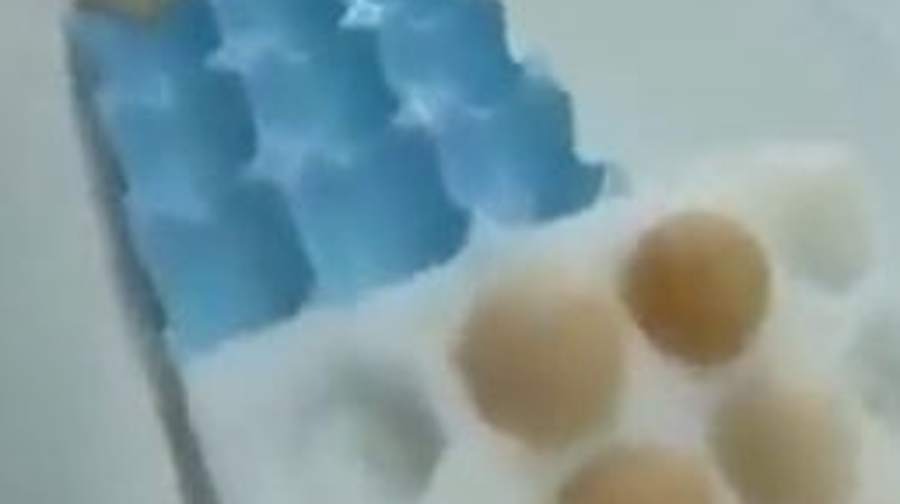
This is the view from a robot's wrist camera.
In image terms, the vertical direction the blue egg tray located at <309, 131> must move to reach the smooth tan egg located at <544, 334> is down.
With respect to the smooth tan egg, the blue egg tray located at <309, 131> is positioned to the left in the frame.
